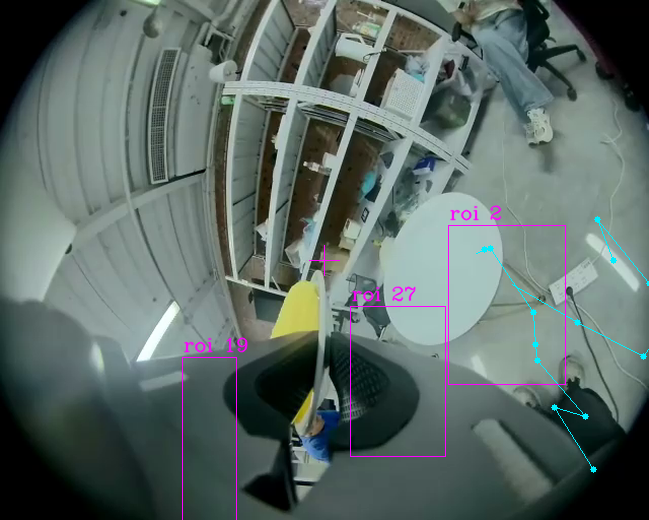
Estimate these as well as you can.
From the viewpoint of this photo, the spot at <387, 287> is six hundred fifteen millimetres away.
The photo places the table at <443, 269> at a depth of three hundred seventy-three millimetres.
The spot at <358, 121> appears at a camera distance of one thousand one hundred forty-seven millimetres.
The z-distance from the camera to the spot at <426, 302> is four hundred five millimetres.
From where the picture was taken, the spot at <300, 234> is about two thousand thirty-one millimetres away.
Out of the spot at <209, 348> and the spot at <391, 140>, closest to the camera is the spot at <391, 140>.
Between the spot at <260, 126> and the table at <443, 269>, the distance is one thousand eight hundred twenty-five millimetres.
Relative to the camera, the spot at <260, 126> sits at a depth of one thousand one hundred fifty millimetres.
